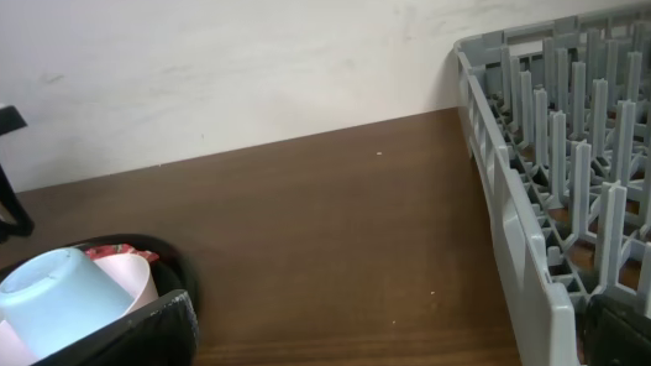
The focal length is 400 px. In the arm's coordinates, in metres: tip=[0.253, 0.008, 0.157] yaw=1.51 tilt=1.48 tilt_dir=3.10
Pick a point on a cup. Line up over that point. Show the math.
Cup: at (58, 297)
Going straight down, the gripper lands: below the image
Error right in the image ≈ -0.264 m
Error up in the image ≈ 0.136 m
Image right, in the arm's axes = (cos(yaw), sin(yaw)) = (cos(1.51), sin(1.51)) = (0.061, 0.998)
Image up, in the arm's axes = (-sin(yaw), cos(yaw)) = (-0.998, 0.061)
Move = error right × image right + error up × image up = -0.264 × (0.061, 0.998) + 0.136 × (-0.998, 0.061) = (-0.152, -0.255) m
New position = tip + move = (0.253, 0.008) + (-0.152, -0.255) = (0.101, -0.247) m
Distance to move = √((-0.152)² + (-0.255)²) = 0.297 m
Lined up before the move (within 0.02 m)? 0.297 ≥ 0.02, so no
